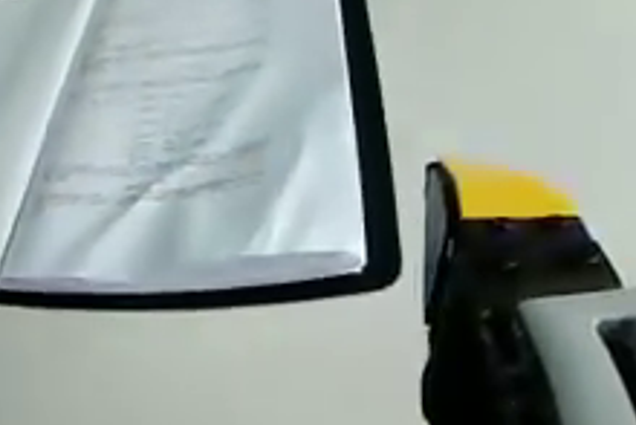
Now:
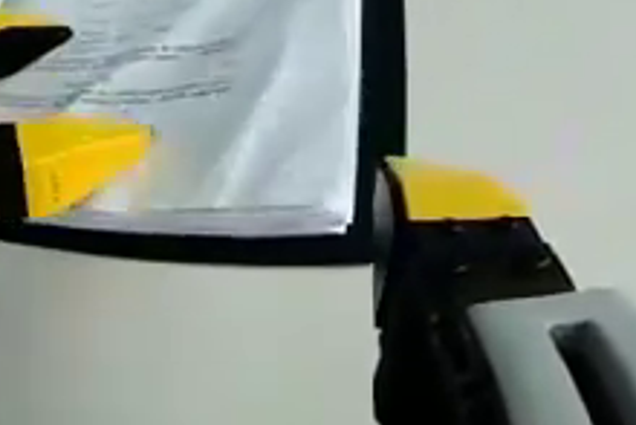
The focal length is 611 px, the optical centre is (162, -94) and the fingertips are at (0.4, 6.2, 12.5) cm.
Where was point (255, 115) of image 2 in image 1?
[285, 194]
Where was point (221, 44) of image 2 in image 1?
[250, 149]
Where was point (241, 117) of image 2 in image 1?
[273, 197]
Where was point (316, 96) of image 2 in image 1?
[328, 179]
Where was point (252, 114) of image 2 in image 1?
[282, 194]
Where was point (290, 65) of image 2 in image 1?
[308, 156]
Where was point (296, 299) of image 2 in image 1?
[334, 324]
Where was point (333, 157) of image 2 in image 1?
[348, 217]
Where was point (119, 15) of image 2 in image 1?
[162, 131]
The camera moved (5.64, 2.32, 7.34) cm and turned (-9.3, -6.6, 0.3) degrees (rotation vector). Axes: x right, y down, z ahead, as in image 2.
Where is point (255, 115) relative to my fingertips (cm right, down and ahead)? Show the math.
In image 1: (285, 194)
Lens distortion: too large to triangulate
Depth ≈ 18.4 cm
Right of the camera ≈ 3.0 cm
Down from the camera ≈ 6.6 cm
Offset = (right, down, depth) - fingertips = (3.0, 6.6, 18.4) - (0.4, 6.2, 12.5) = (2.6, 0.4, 5.9) cm
Would the fingertips close on that exact spot? no
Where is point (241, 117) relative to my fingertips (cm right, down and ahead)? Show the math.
In image 1: (273, 197)
Lens distortion: too large to triangulate
Depth ≈ 18.6 cm
Right of the camera ≈ 2.5 cm
Down from the camera ≈ 6.7 cm
Offset = (right, down, depth) - fingertips = (2.5, 6.7, 18.6) - (0.4, 6.2, 12.5) = (2.1, 0.5, 6.1) cm
Would the fingertips close on that exact spot? no
